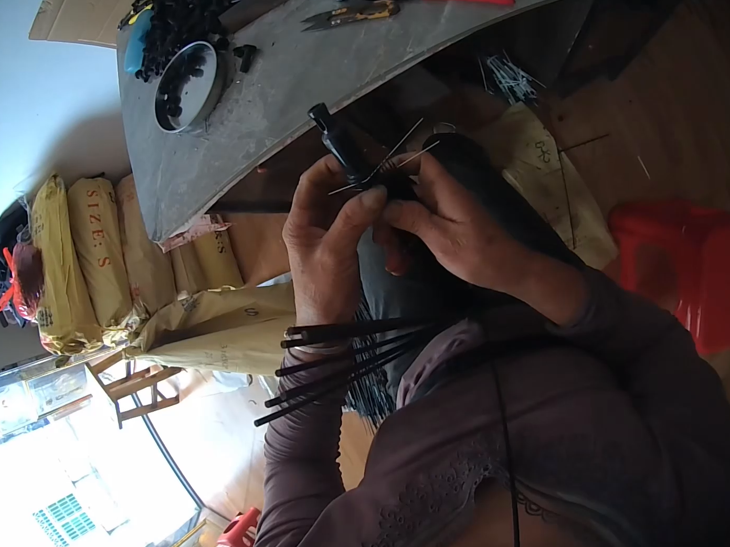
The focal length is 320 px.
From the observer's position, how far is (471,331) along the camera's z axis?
381mm

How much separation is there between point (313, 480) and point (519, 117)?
111.5cm

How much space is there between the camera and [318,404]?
28.4cm

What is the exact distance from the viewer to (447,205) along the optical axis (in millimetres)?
225

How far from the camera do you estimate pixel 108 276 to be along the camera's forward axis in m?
0.85

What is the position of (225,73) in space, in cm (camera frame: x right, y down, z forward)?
(-18.6, -27.3, 34.9)

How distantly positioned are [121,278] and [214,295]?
364 millimetres

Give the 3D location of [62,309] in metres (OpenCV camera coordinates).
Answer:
(-0.990, 0.128, 0.707)

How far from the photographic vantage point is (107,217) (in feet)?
3.05

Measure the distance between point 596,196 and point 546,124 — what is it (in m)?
0.29

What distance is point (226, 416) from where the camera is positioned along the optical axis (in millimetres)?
1779

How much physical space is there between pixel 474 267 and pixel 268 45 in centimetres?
36.3

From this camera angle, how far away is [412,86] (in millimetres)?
991

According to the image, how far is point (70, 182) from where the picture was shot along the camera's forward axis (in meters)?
0.95

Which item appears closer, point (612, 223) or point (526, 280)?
point (526, 280)

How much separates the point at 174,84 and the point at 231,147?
0.621 feet

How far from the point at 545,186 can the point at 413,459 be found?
3.236ft

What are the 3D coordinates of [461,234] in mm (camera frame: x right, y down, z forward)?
(68, -27, 220)

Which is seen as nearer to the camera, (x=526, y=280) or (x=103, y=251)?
(x=526, y=280)

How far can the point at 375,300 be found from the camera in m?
0.51
